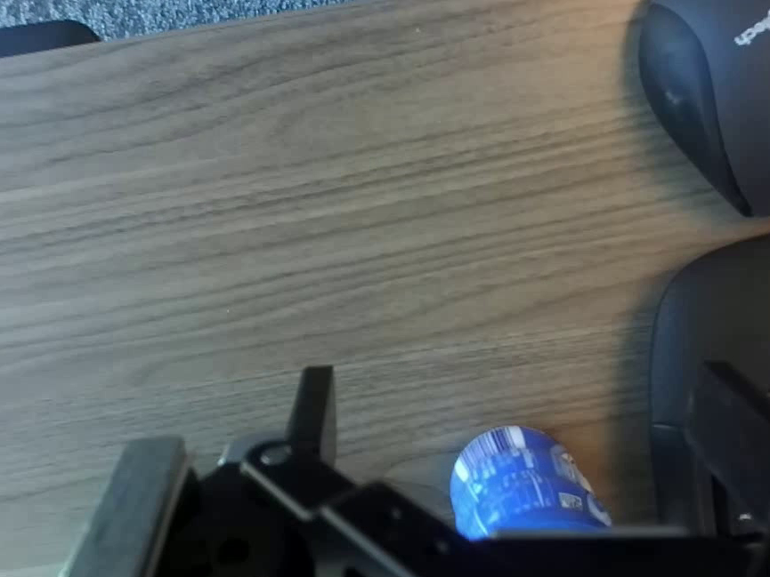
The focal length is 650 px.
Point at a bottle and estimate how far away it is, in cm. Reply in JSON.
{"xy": [520, 479], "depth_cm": 23.8}
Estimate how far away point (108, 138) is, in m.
0.26
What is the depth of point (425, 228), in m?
0.27
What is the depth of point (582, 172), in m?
0.27
